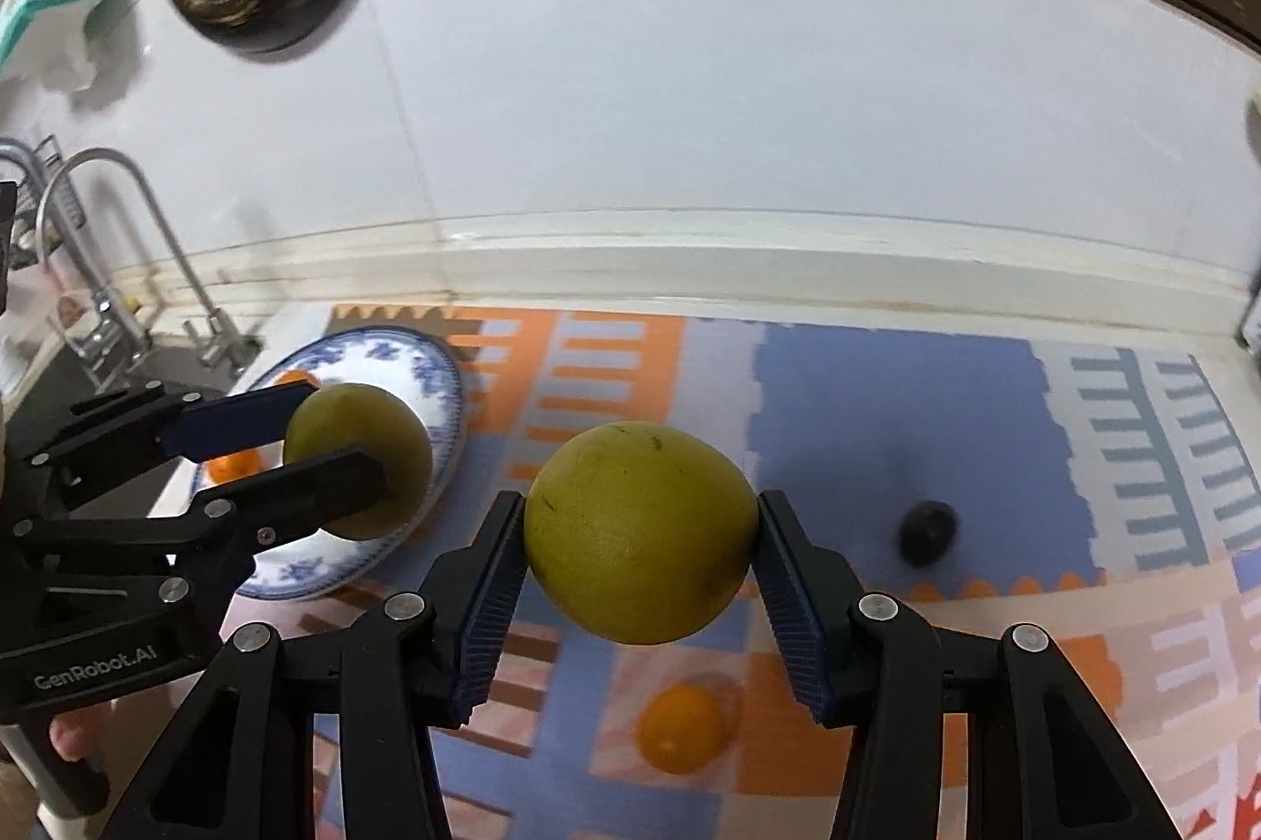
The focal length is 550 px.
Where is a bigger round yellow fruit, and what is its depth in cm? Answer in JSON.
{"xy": [638, 519], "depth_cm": 9.1}
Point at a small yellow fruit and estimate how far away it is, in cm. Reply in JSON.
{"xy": [682, 730], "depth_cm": 15.6}
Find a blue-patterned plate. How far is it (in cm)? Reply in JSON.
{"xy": [399, 360], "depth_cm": 34.6}
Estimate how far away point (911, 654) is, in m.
0.061
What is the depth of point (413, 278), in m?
0.407
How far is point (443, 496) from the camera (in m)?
0.270
